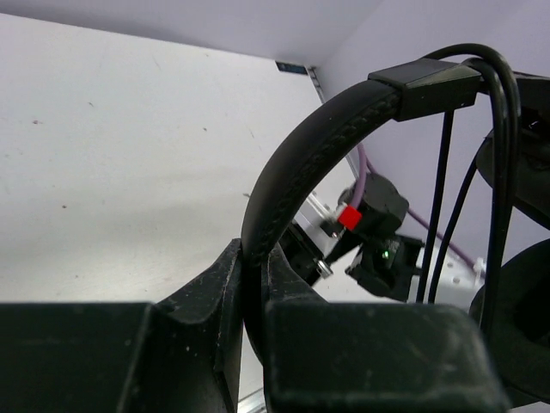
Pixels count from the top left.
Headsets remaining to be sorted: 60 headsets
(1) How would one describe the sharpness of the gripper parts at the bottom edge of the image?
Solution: The gripper parts at the bottom edge appear dark and somewhat soft in focus.
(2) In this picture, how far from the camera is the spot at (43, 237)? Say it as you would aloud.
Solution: Eighteen inches.
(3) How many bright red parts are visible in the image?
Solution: One
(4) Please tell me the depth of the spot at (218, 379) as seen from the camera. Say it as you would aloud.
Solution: Three inches.
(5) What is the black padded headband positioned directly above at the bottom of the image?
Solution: The dark gripper fingers
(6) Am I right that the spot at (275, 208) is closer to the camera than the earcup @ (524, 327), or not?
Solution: Yes.
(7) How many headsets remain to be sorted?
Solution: 60 headsets
